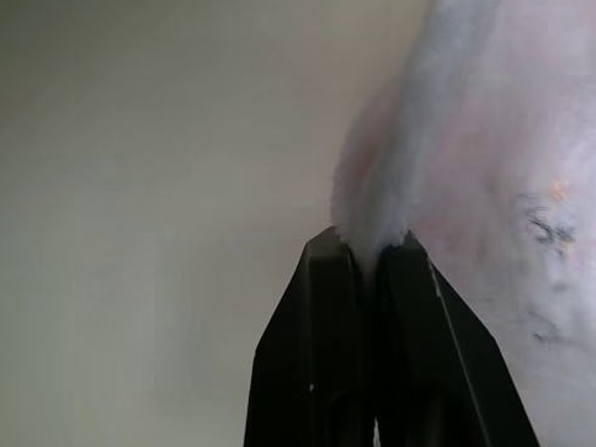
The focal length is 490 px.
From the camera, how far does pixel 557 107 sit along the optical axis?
0.384 feet

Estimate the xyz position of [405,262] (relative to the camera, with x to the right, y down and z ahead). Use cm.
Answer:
(1.6, 0.6, 7.3)

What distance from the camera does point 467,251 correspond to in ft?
0.370

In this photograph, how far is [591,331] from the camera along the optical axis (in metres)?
0.124

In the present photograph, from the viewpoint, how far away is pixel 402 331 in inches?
2.55

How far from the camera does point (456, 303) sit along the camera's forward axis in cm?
6.9

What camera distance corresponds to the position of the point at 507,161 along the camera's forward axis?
0.114 m

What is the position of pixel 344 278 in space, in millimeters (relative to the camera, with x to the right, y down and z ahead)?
(7, 8, 71)

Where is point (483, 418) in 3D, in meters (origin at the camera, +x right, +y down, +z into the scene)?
(0.022, 0.024, 0.059)

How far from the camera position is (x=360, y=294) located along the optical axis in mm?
73

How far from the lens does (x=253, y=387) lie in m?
0.063

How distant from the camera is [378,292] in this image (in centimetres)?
7.4
